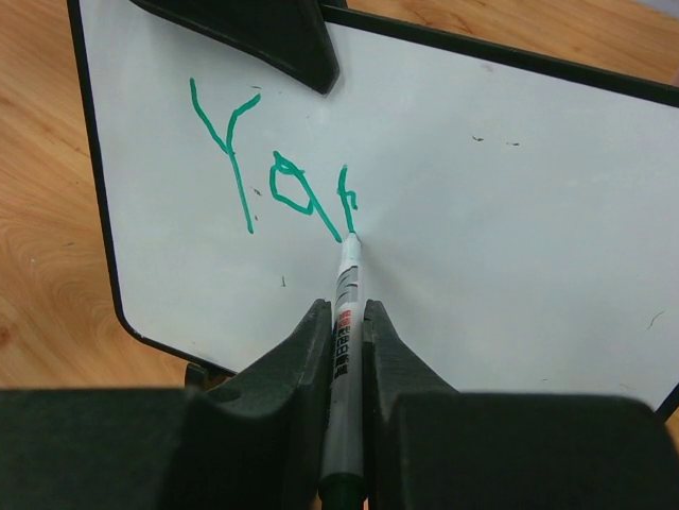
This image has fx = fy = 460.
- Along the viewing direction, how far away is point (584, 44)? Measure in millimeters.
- Approx. 419 mm
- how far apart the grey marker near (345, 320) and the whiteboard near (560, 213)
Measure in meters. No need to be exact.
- Approx. 0.10 m
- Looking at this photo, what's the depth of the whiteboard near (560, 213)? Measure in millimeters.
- Approx. 166 mm
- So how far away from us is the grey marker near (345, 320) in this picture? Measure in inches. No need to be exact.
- Approx. 5 in
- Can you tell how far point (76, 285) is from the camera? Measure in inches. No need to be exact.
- Approx. 13 in
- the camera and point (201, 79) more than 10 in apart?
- No
